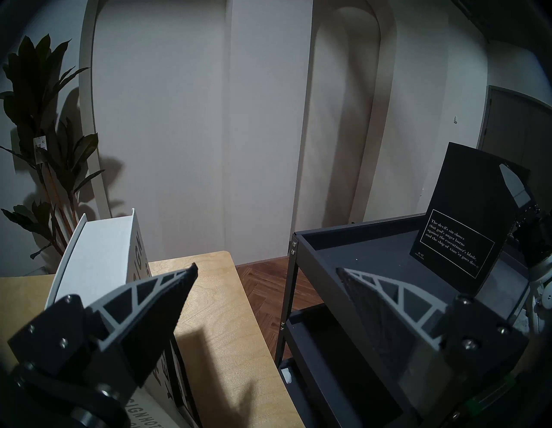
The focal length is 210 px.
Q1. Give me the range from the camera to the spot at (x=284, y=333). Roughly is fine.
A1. 52 cm.

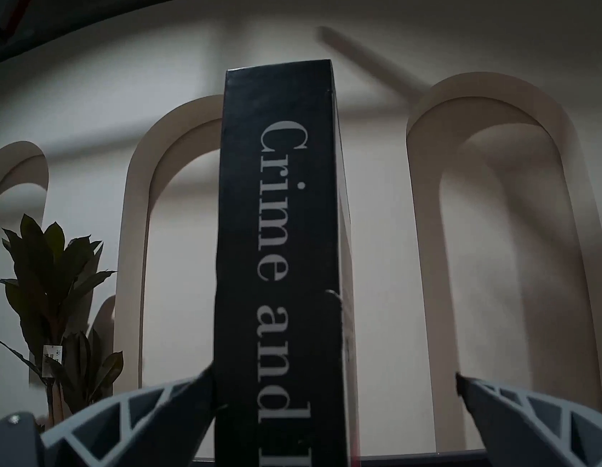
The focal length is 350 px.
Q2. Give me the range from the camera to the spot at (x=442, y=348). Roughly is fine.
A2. 138 cm.

